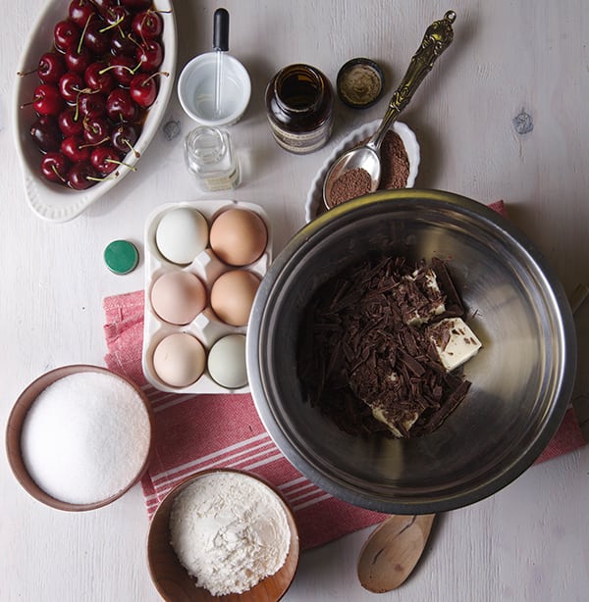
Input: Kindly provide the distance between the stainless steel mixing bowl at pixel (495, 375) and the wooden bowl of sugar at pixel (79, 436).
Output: 13.8 in.
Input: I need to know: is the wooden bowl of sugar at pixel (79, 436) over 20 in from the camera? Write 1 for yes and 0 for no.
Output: 1
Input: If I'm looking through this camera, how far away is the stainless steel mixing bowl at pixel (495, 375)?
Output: 29.2 in.
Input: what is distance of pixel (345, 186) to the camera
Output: 31.4 in.
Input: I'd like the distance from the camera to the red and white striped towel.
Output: 31.5 in.
